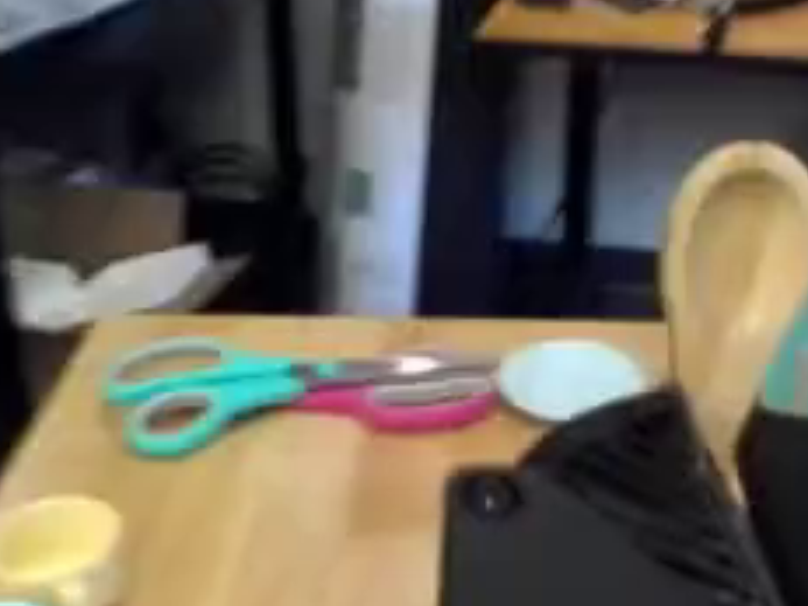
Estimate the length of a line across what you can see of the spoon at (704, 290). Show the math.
Physical size ≈ 2.2 cm
Edges: (657, 270), (789, 326)
Size in pixels = sqrt((789 - 657)^2 + (326 - 270)^2) = 143 px
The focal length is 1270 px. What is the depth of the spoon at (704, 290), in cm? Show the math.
Distance from the camera = focal length * physical size / size in pixels = 1270 * 2.2 / 143 = 19.5 cm
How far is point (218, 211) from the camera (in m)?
2.48
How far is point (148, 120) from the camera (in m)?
2.19
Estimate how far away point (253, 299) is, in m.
2.21
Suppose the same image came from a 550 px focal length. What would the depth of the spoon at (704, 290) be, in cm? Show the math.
Distance from the camera = focal length * physical size / size in pixels = 550 * 2.2 / 143 = 8.5 cm
